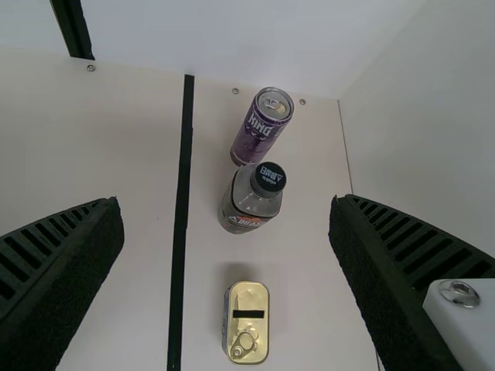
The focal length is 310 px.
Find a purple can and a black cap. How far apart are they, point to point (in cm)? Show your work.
Purple can: pixel (271, 111), depth ≈ 40.0 cm
Black cap: pixel (268, 178), depth ≈ 34.6 cm
Offset in the image plane ≈ 8.9 cm
Depth offset = 40.0 - 34.6 = 5.4 cm
Straight-line distance = sqrt(offset in the image plane^2 + depth offset^2) = sqrt(8.9^2 + 5.4^2) = 10.4 cm
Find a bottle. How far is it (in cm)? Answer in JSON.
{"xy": [251, 201], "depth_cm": 36.6}
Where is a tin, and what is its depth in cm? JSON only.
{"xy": [246, 301], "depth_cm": 40.6}
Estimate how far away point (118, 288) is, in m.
0.41
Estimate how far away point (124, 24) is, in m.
0.47
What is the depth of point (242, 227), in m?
0.43
